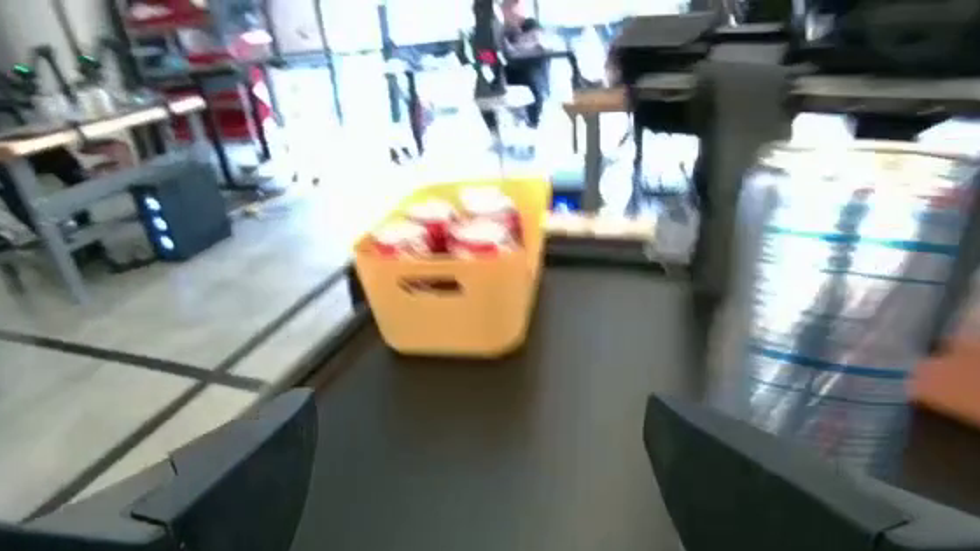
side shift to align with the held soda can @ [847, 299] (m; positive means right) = 0.11
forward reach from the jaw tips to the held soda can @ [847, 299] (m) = 0.06
